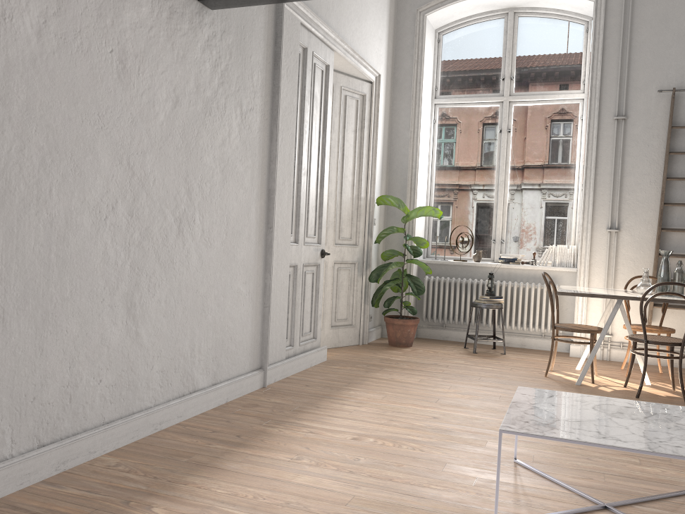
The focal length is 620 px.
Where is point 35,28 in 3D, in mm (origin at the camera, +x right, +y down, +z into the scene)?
(-1266, -941, 2586)

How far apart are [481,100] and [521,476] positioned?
211 inches

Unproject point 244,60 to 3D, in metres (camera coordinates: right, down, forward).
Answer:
(-0.65, -1.30, 4.16)

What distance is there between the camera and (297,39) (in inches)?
193

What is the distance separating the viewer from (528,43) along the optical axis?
7.30 m

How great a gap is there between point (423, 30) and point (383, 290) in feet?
9.92

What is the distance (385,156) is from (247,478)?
4.99 meters

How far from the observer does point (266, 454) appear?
3160 millimetres

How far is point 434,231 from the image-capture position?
770 cm

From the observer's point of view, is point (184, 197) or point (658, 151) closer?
point (184, 197)

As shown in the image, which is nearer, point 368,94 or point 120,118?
point 120,118

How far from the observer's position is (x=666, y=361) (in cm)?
633

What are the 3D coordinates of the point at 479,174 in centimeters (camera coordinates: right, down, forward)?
(164, -99, 750)

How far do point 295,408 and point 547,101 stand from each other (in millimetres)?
4973

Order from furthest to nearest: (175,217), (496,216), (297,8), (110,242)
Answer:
1. (496,216)
2. (297,8)
3. (175,217)
4. (110,242)

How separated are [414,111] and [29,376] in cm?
553

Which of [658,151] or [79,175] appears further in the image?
[658,151]

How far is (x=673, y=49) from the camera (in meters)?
6.32

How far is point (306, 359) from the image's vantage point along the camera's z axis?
5.32 m

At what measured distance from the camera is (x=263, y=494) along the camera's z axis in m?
2.66

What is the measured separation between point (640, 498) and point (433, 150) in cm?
545

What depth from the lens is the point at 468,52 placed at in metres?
7.55

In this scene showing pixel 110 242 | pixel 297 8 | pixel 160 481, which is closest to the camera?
pixel 160 481
